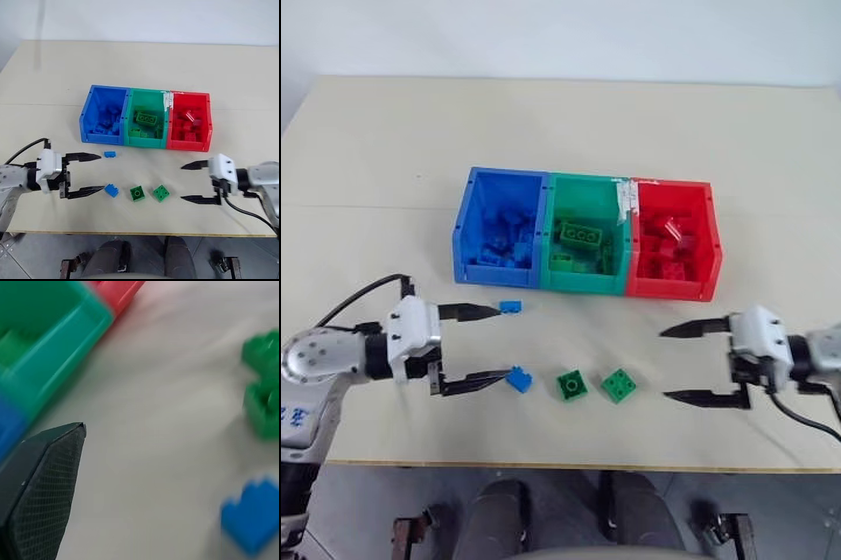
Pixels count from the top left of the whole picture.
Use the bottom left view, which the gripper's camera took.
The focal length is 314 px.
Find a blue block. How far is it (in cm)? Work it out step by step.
Location: (258, 514)
Edge pixels: (241, 496), (276, 532)
Size in the image = √((276 − 241)² + (532 − 496)²) = 50 px
Real size ≈ 2.2 cm
Distance = focal length × real size / size in the image = 314 × 2.2 / 50 = 13.8 cm
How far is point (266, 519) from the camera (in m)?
0.140
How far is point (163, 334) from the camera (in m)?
0.286
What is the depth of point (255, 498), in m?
0.148
